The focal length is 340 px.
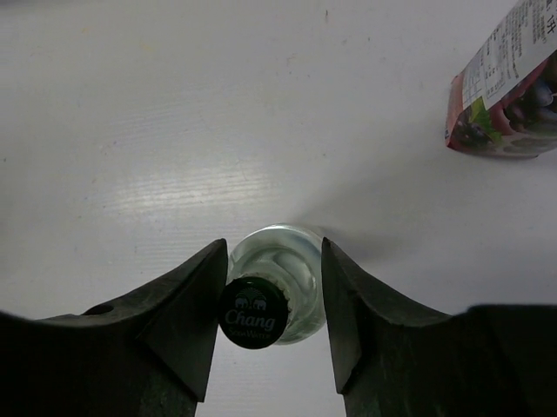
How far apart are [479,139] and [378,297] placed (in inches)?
7.76

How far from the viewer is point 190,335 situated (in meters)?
0.096

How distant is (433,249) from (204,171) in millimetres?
207

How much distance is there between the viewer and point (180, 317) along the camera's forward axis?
3.45 inches

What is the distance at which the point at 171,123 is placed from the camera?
12.45 inches

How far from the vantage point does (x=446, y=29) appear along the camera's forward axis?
281 mm

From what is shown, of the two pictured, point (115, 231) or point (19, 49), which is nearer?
point (115, 231)

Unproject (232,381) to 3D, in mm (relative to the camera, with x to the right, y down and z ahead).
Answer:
(-46, 152, 295)

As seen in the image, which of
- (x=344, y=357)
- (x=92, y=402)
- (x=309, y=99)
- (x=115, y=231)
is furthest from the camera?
(x=115, y=231)

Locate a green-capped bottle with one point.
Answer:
(254, 314)

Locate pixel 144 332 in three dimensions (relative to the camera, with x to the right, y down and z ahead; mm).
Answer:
(-28, 25, 67)

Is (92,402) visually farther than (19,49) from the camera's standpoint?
No

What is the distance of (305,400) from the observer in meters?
0.285

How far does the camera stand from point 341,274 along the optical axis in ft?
0.336

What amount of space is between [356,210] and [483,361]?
0.257 m

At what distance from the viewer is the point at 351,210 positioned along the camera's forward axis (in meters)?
0.286

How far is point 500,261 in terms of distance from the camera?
266 mm

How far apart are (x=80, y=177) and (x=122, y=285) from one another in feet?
0.369

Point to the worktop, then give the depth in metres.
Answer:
[130, 69], 0.326 metres
